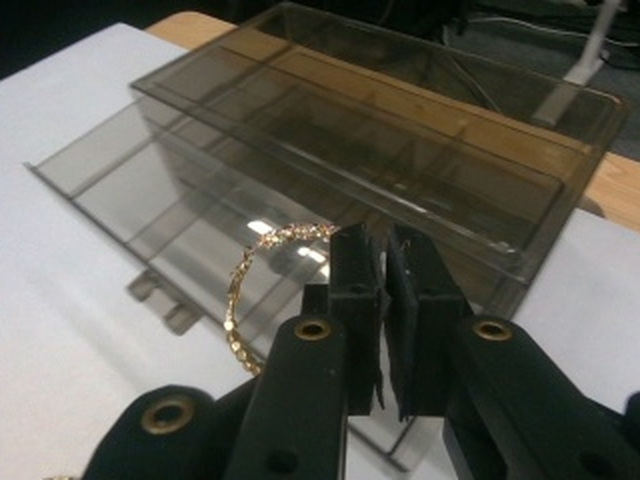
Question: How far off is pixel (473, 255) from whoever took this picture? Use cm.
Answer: About 15.9 cm

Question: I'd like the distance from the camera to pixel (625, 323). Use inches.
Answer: About 9.7 in

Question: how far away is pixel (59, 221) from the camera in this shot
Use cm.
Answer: About 33.7 cm

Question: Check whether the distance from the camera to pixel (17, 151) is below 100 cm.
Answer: Yes

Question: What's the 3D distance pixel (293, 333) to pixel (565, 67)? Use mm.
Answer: About 1785 mm

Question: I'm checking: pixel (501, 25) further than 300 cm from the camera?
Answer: No

